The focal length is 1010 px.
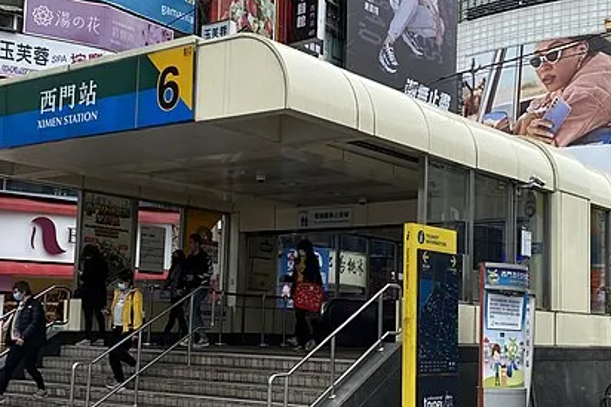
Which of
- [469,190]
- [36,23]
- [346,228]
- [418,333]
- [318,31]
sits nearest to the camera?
[418,333]

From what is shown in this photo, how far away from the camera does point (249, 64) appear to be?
1080cm

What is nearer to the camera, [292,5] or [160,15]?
[160,15]

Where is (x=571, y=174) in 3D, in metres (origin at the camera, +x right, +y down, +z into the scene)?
(4.22, -0.46, 16.25)

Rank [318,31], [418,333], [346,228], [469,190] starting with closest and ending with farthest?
1. [418,333]
2. [469,190]
3. [346,228]
4. [318,31]

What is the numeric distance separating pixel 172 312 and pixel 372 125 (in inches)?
196

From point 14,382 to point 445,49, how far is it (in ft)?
110

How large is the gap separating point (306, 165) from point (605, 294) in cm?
589

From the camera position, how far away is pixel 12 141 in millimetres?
13480

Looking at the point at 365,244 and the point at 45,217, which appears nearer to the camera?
the point at 365,244

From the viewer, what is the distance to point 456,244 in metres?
11.8

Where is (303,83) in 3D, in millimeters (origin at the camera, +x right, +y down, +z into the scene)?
(-25, -1246, 10576)

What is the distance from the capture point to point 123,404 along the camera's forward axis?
1301 cm

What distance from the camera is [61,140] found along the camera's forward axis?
42.4 ft

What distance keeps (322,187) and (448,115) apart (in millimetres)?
3840

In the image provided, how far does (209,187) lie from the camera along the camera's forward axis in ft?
57.3

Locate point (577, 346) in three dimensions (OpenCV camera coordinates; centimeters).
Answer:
(420, 221, 1584)

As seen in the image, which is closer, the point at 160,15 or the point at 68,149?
the point at 68,149

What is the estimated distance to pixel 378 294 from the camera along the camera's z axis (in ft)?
39.3

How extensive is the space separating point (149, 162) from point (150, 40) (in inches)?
599

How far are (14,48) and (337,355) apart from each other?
51.6 ft

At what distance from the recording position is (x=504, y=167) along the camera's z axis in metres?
14.1

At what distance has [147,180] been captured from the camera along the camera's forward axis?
1680 centimetres
